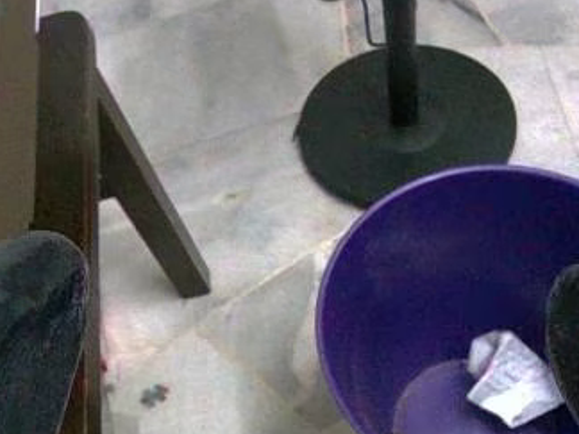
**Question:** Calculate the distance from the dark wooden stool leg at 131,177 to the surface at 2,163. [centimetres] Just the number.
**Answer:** 38.9

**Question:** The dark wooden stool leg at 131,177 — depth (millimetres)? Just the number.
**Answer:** 713

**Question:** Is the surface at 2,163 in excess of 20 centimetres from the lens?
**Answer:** Yes.

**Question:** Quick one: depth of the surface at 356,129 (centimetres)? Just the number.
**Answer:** 98.2

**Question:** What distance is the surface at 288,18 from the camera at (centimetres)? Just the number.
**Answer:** 114.9

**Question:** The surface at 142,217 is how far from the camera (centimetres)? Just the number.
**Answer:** 75.9

